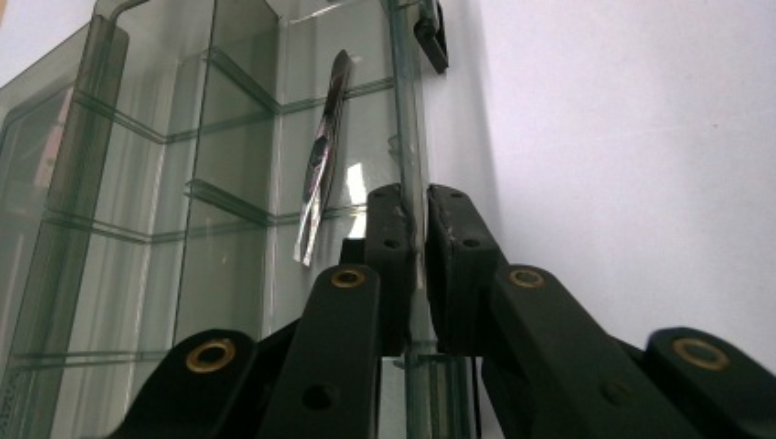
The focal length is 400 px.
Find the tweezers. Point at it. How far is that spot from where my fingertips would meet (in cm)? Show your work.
Where the fingertips would meet: pixel (423, 226), depth ≈ 11.2 cm
Tweezers: pixel (319, 174), depth ≈ 14.5 cm
Ahead = object depth − fingertip depth = 14.5 − 11.2 = 3.3 cm
Right of the fingertips ≈ -3.5 cm
Down from the fingertips ≈ -1.8 cm
Distance = √(ahead² + right² + down²) = √(3.3² + (-3.5)² + (-1.8)²) = 5.1 cm
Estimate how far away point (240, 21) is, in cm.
14.9
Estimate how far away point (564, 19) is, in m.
0.135
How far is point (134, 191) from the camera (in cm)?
17.0
